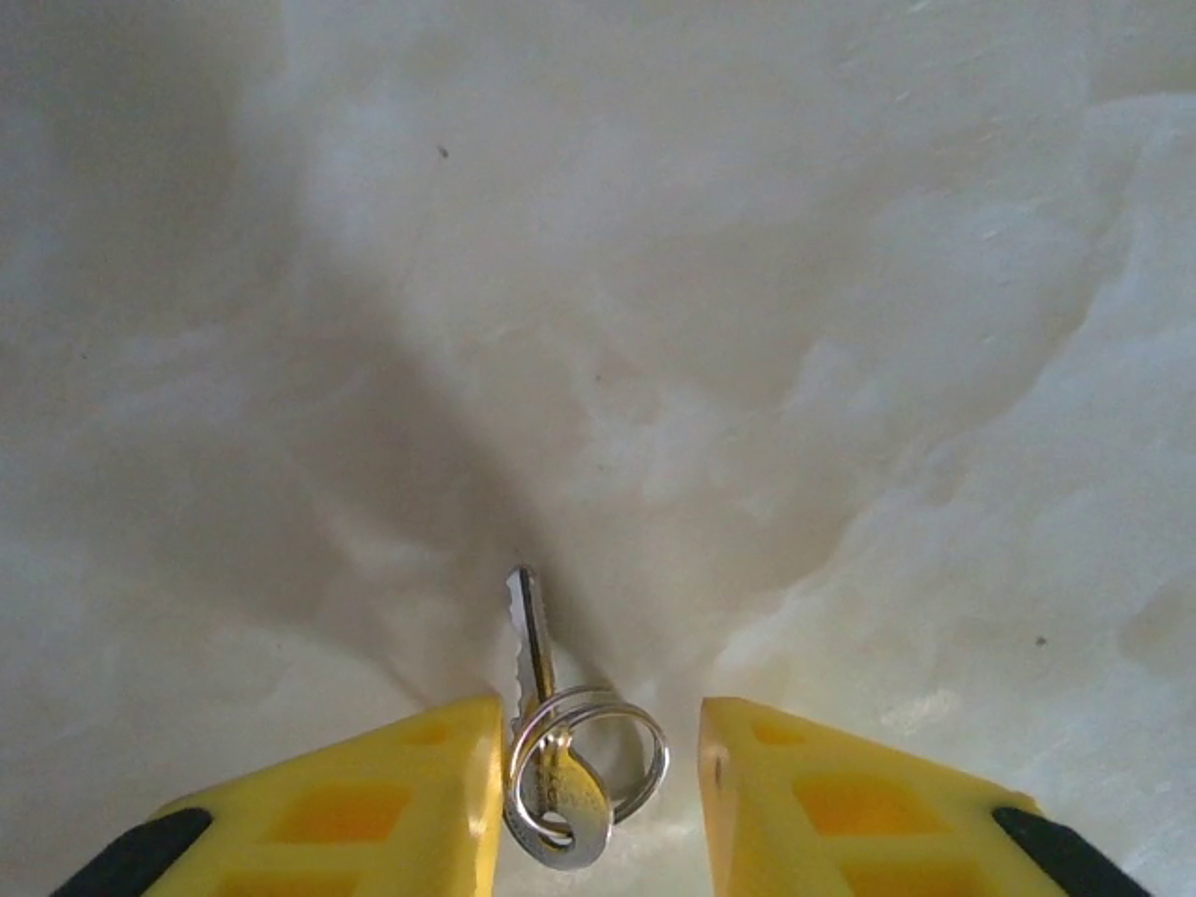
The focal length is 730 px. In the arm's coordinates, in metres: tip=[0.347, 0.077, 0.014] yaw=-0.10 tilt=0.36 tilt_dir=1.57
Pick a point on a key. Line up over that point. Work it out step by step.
Key: pixel (567, 789)
Where the gripper would land: (609, 719)
Offset right in the image ≈ -0.004 m
Offset up in the image ≈ -0.005 m
Image right, in the arm's axes = (cos(yaw), sin(yaw)) = (cos(-0.10), sin(-0.10)) = (0.995, -0.100)
Image up, in the arm's axes = (-sin(yaw), cos(yaw)) = (0.100, 0.995)
Move = offset right * image right + offset up * image up = -0.004 * (0.995, -0.100) + (-0.005) * (0.100, 0.995) = (-0.004, -0.005) m
Goal = tip + move = (0.347, 0.077) + (-0.004, -0.005) = (0.343, 0.072) m
Distance to move = sqrt((-0.004)^2 + (-0.005)^2) = 0.006 m
Already lined up (within 0.02 m)? 0.006 < 0.02, so yes
